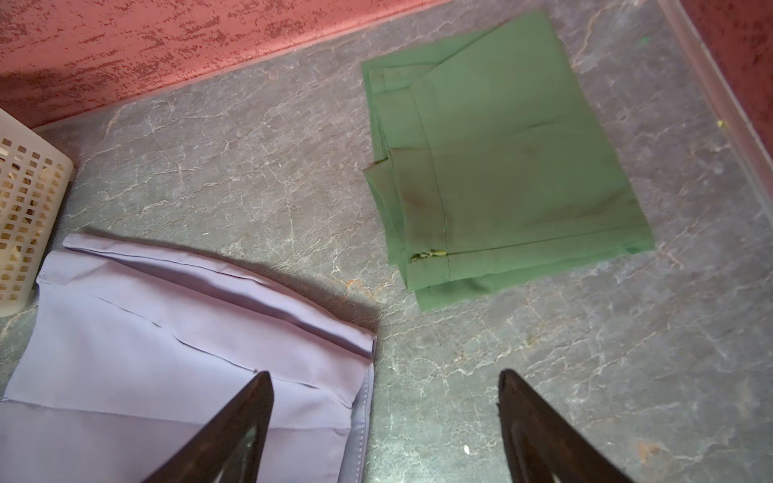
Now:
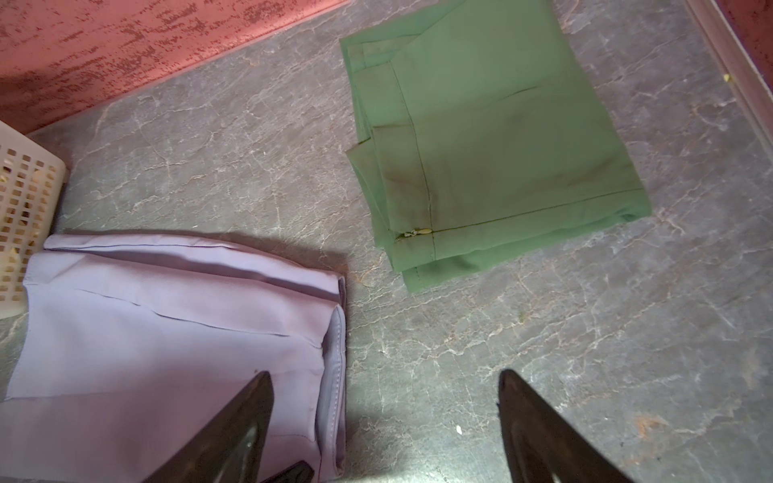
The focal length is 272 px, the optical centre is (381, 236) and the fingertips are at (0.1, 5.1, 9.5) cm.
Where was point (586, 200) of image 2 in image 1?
[595, 232]
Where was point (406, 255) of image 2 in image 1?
[420, 275]
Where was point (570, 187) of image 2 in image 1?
[579, 219]
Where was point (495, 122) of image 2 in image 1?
[510, 153]
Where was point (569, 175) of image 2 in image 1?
[578, 207]
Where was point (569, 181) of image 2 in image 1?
[578, 213]
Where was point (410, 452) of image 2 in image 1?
[418, 470]
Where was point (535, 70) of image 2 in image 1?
[548, 106]
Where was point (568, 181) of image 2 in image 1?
[577, 213]
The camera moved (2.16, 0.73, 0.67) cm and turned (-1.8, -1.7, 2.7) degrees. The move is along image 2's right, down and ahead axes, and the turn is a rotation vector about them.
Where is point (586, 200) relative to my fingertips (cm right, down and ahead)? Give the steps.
Same point in image 1: (595, 232)
Lens distortion: small
Without the rotation = (595, 232) rotated by (1.8, 1.7, -2.7) degrees = (608, 213)
Parallax in x = 608 - 586 = 22 px
Pixels from centre = 608 - 381 = 227 px
Depth = (focal length · move right - pixels from centre · move ahead) / parallax = (272 · 2.16 - 227 · 0.67) / 22 = (587.52 - 152.09) / 22 = 435.43 / 22 = 19.8 cm
Right of the camera = (x - centre x) · depth / focal length = (586 - 381) · 19.8 / 272 = 14.9 cm
Down from the camera = (y - centre y) · depth / focal length = (200 - 236) · 19.8 / 272 = -2.6 cm
Offset = (right, down, depth) - fingertips = (14.9, -2.6, 19.8) - (0.1, 5.1, 9.5) = (14.8, -7.7, 10.3) cm
If I closed now, would that point be between the fingertips? no
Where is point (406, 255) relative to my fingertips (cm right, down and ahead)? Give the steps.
Same point in image 1: (420, 275)
Lens distortion: small
Without the rotation = (420, 275) rotated by (1.8, 1.7, -2.7) degrees = (430, 264)
Parallax in x = 430 - 406 = 24 px
Pixels from centre = 430 - 381 = 49 px
Depth = (focal length · move right - pixels from centre · move ahead) / parallax = (272 · 2.16 - 49 · 0.67) / 24 = (587.52 - 32.83) / 24 = 554.69 / 24 = 23.1 cm
Right of the camera = (x - centre x) · depth / focal length = (406 - 381) · 23.1 / 272 = 2.1 cm
Down from the camera = (y - centre y) · depth / focal length = (255 - 236) · 23.1 / 272 = 1.6 cm
Offset = (right, down, depth) - fingertips = (2.1, 1.6, 23.1) - (0.1, 5.1, 9.5) = (2.0, -3.5, 13.6) cm
If I closed now, would that point be between the fingertips? no
